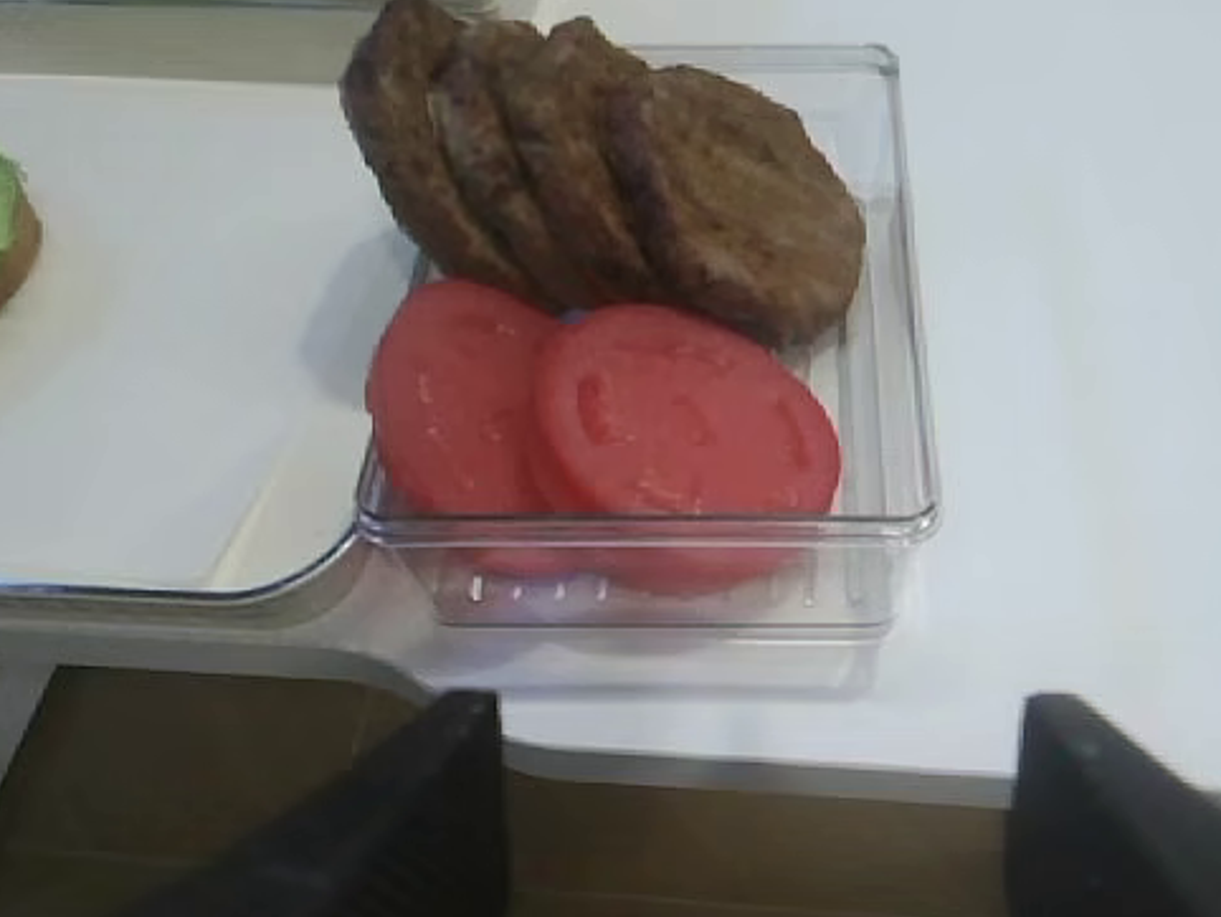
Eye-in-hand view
Which of the red tomato disc at column 457, row 358 or the brown patty at column 748, row 224 could be slid left, as the camera sees it, without getting any closer to the other?
=> the red tomato disc
Which word wrongly describes where the red tomato disc at column 457, row 358 is relative to the brown patty at column 748, row 224, right or left?
=> right
